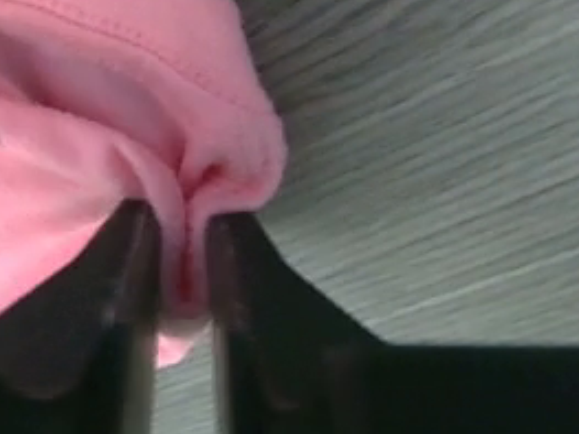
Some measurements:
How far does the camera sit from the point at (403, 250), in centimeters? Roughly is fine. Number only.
15
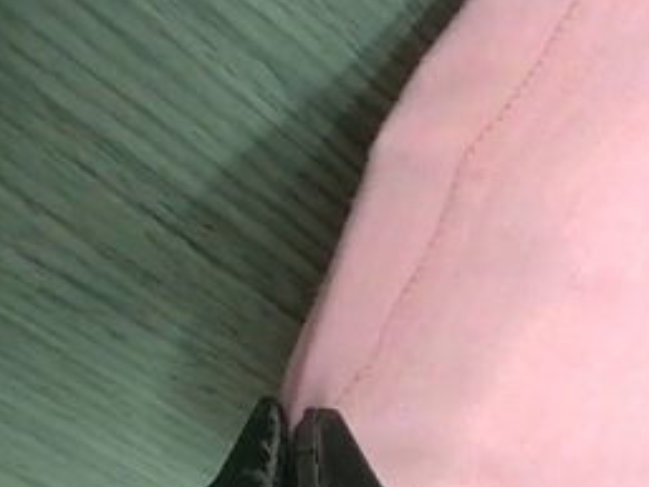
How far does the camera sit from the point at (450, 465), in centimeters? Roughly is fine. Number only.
18
